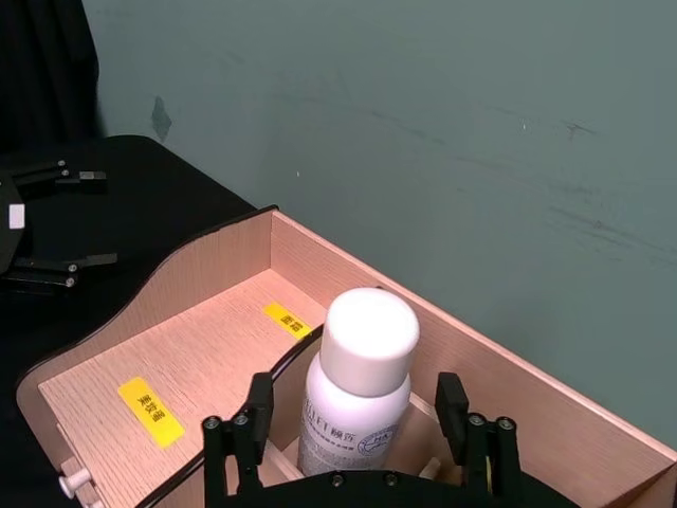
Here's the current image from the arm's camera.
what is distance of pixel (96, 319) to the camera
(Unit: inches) roughly 15.1 in
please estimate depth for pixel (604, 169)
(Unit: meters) roughly 0.285 m
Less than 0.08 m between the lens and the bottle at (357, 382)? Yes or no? no
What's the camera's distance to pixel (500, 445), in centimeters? roughly 12.9 cm
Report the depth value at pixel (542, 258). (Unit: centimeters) roughly 33.8 cm
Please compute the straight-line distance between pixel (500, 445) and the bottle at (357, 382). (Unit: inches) roughly 2.0 in
